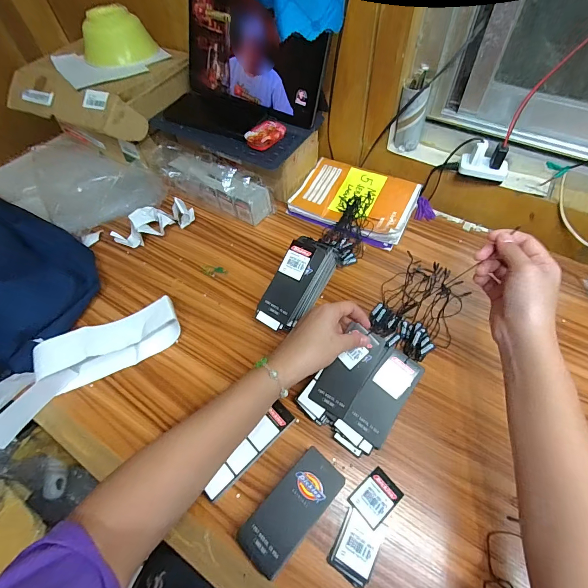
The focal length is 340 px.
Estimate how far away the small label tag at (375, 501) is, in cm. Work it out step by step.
Edges: (393, 481), (360, 515)
Actual span ≈ 5.0 cm
Apparent span = sqrt((393 - 360)^2 + (515 - 481)^2) = 47 px
Distance = focal length * actual span / apparent span = 340 * 5.0 / 47 = 36.2 cm
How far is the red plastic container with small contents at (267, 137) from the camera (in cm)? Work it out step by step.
Edges: (249, 146), (283, 124)
Actual span ≈ 6.6 cm
Apparent span = sqrt((283 - 249)^2 + (146 - 124)^2) = 40 px
Distance = focal length * actual span / apparent span = 340 * 6.6 / 40 = 56.1 cm
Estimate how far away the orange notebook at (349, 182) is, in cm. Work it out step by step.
Edges: (303, 182), (409, 220)
Actual span ≈ 20.4 cm
Apparent span = sqrt((409 - 303)^2 + (220 - 182)^2) = 113 px
Distance = focal length * actual span / apparent span = 340 * 20.4 / 113 = 61.4 cm
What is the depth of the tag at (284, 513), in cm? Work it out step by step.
Edges: (331, 463), (250, 561)
Actual span ≈ 13.2 cm
Apparent span = sqrt((331 - 250)^2 + (561 - 463)^2) = 127 px
Distance = focal length * actual span / apparent span = 340 * 13.2 / 127 = 35.3 cm
